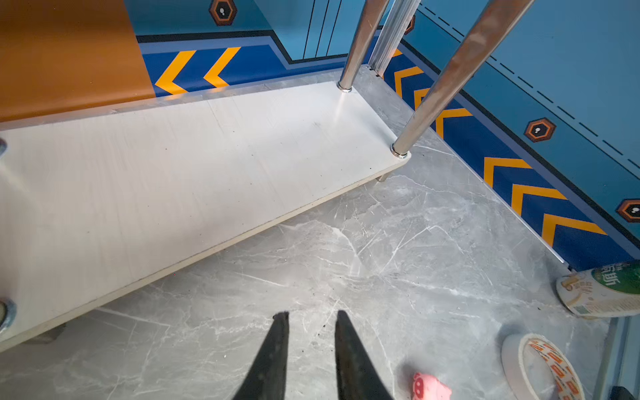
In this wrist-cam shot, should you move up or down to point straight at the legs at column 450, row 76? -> Up
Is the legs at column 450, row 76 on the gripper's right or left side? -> Right
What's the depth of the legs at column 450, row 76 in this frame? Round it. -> Approximately 11 inches
